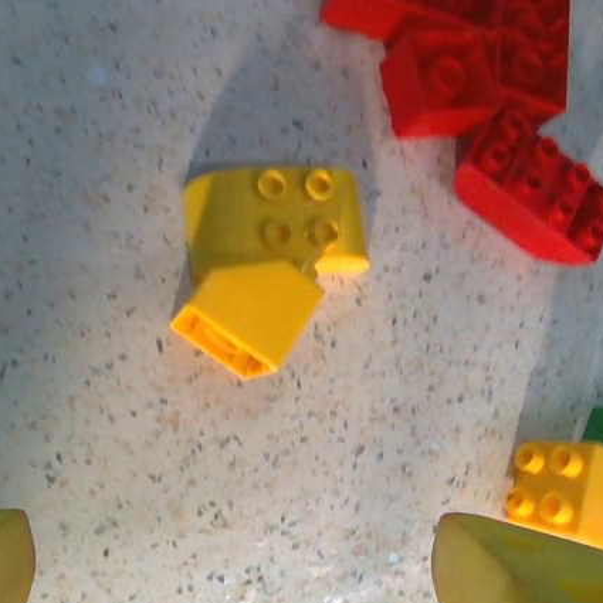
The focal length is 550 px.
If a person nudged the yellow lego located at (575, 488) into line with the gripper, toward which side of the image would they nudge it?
left
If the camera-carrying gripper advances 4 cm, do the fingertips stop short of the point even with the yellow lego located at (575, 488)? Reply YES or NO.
YES.
